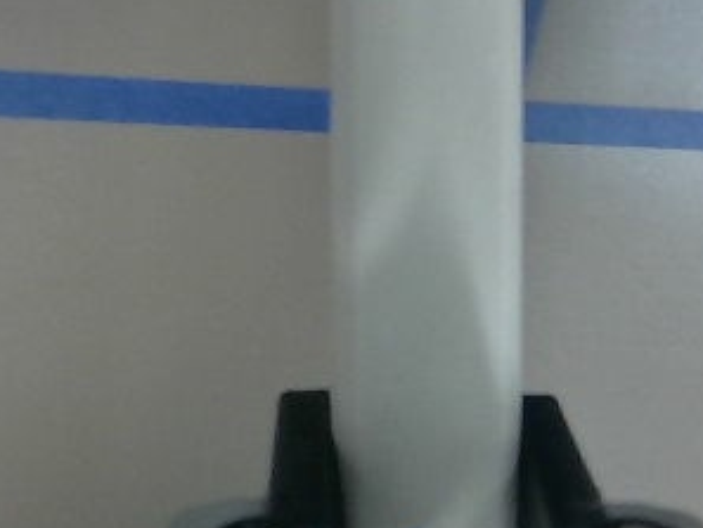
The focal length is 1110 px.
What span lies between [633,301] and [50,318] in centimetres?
13.3

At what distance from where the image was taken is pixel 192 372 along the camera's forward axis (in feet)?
0.83

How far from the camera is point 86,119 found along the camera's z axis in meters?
0.22

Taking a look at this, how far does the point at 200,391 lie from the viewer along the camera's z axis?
255mm

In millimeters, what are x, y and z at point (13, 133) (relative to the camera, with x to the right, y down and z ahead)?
(-68, -26, 219)

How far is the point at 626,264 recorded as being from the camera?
256 mm

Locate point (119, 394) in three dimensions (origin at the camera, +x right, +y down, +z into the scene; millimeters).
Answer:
(-53, 29, 253)

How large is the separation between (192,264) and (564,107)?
0.09 m

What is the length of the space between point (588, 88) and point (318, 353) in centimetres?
8.4

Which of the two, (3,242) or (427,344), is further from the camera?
(3,242)

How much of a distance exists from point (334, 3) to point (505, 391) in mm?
51

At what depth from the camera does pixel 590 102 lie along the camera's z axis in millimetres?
234

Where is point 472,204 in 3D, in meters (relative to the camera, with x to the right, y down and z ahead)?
(0.014, -0.007, 0.129)

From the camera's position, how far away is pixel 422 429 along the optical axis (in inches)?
5.23

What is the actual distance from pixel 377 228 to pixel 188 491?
0.514ft

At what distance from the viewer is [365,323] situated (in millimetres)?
132

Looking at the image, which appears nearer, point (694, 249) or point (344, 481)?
point (344, 481)

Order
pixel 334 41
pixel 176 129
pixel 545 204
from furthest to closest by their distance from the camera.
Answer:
1. pixel 545 204
2. pixel 176 129
3. pixel 334 41

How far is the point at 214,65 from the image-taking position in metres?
0.22

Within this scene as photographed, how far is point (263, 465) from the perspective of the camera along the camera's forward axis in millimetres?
269

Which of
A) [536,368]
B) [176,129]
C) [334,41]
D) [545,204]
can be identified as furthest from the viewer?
[536,368]

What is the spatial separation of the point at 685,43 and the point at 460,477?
13.3 centimetres

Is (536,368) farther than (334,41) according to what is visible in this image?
Yes
